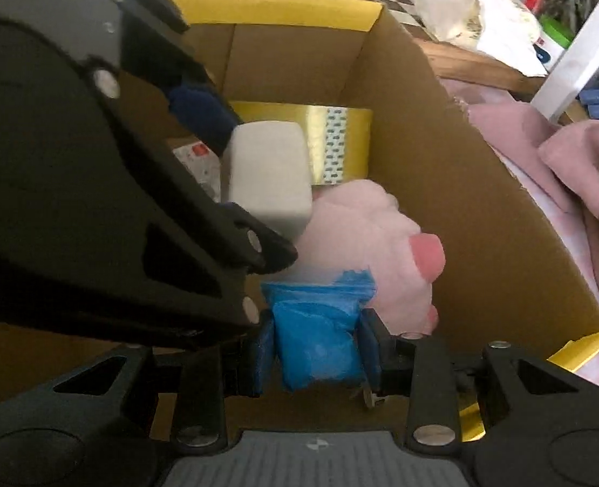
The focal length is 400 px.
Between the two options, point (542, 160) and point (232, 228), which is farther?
point (542, 160)

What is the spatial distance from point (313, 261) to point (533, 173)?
0.294 m

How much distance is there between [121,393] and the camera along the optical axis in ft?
0.219

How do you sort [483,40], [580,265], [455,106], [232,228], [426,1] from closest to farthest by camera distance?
[232,228], [455,106], [483,40], [580,265], [426,1]

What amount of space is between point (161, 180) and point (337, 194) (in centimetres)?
13.4

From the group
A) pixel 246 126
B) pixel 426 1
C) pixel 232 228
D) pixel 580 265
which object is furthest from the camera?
pixel 426 1

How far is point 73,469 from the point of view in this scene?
45mm

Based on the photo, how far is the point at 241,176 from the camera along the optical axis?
0.138m

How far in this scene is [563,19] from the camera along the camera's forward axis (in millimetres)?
485

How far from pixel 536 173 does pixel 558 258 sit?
250mm

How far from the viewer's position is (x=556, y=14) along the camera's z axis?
0.499m

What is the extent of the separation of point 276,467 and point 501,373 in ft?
0.163

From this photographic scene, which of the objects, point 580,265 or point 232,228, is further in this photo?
point 580,265

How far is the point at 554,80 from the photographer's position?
39.0cm

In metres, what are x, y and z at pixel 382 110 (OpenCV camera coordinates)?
(0.052, -0.083, 0.239)

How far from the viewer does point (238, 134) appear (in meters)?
0.150

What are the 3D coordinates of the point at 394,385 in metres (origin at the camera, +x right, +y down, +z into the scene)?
(0.023, 0.036, 0.094)

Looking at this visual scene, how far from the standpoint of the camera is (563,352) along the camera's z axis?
0.131 m

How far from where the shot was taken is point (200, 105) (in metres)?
0.137

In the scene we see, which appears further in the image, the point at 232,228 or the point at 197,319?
the point at 232,228

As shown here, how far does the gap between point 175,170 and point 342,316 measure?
7.8cm

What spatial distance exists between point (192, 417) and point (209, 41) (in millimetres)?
211

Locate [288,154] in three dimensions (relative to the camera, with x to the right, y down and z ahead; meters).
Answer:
(-0.004, -0.033, 0.147)
